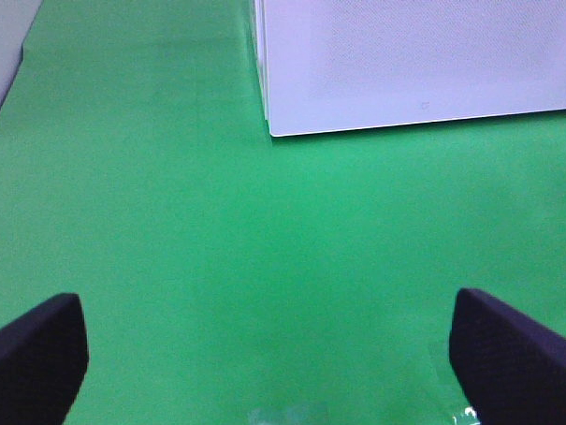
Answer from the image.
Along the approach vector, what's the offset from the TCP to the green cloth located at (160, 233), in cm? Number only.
32.7

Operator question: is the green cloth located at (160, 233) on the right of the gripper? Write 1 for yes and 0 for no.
0

